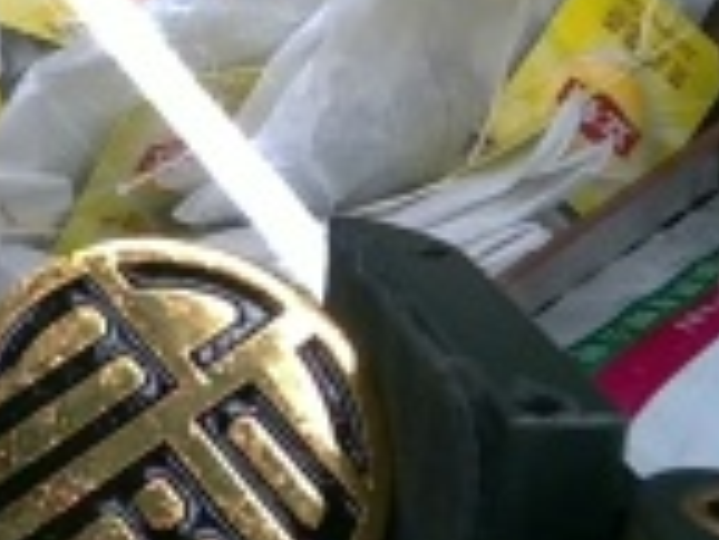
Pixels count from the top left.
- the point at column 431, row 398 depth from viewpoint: 8 cm
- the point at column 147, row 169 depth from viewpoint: 14 cm
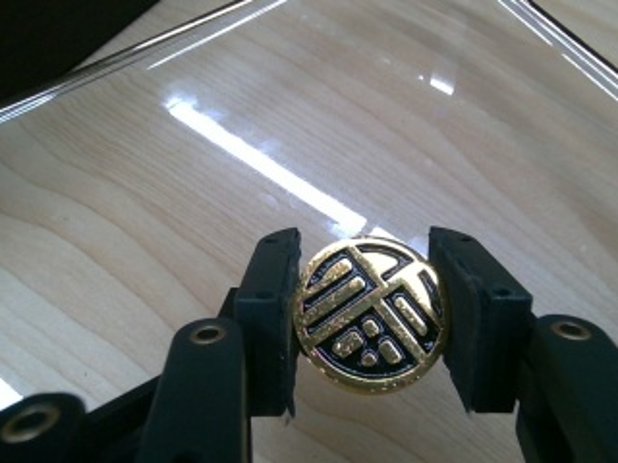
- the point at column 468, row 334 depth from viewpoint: 8 cm
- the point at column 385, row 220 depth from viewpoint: 16 cm
